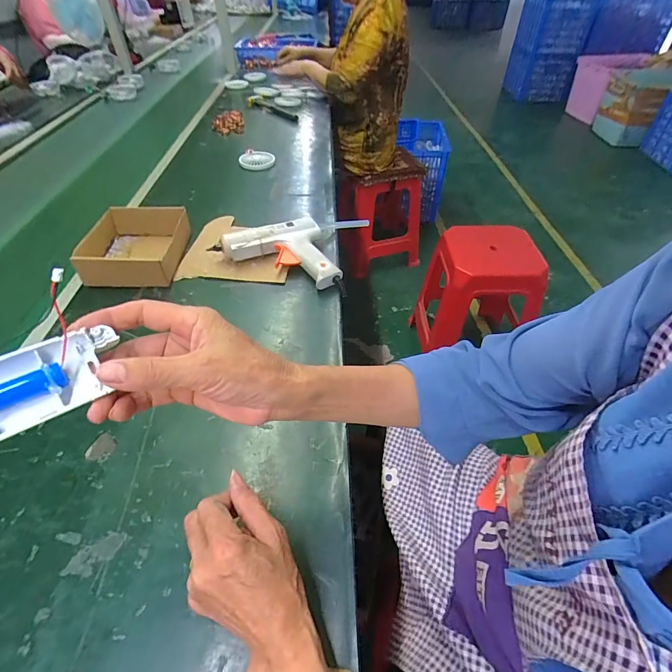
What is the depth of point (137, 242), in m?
0.614
